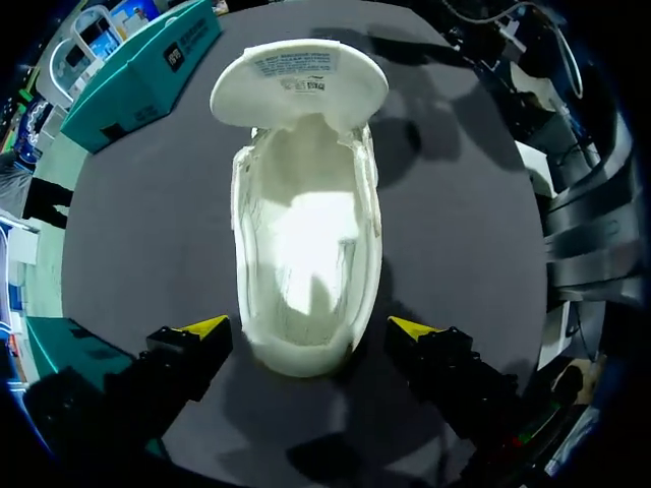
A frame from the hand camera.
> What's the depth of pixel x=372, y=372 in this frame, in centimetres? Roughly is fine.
Pixel x=372, y=372 sits about 18 centimetres away.
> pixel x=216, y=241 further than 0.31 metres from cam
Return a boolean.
False
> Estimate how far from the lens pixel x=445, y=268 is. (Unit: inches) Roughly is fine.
8 inches.
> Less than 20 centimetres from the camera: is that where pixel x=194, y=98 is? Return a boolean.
False
